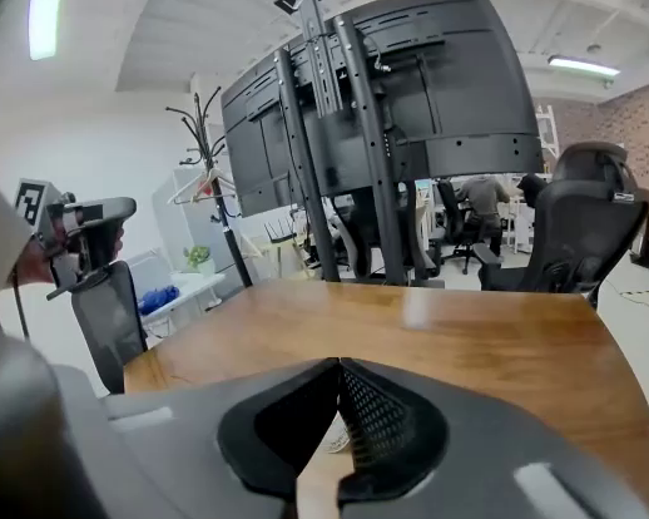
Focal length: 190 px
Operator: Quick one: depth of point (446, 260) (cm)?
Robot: 218.5
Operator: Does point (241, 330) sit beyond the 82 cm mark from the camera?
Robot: No.
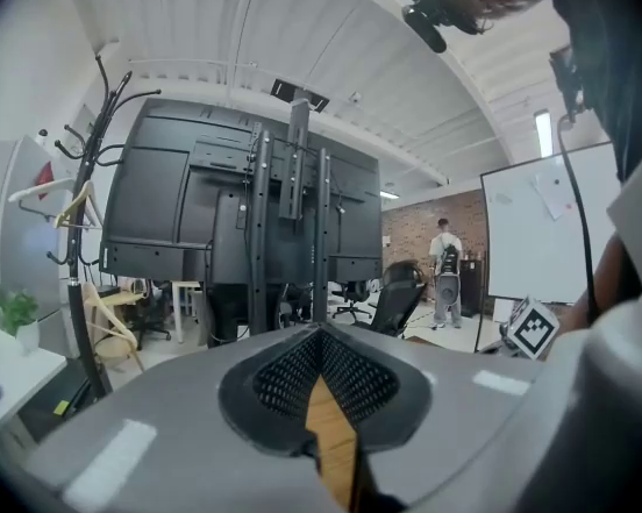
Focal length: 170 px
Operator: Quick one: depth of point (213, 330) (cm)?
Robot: 94.3
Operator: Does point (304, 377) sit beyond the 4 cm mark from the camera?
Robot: Yes.
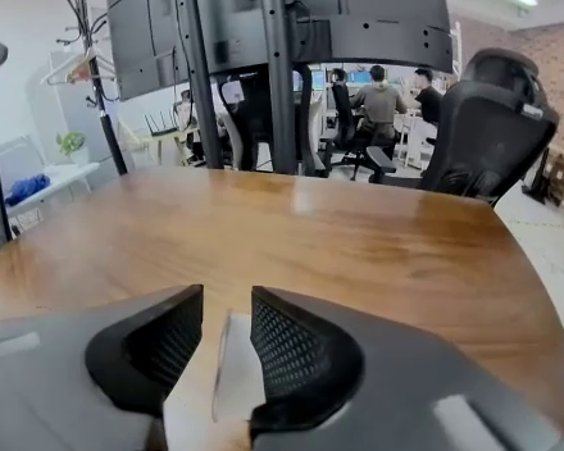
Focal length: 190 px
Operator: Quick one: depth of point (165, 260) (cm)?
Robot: 22.7
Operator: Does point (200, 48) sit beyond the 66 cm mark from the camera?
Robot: No.
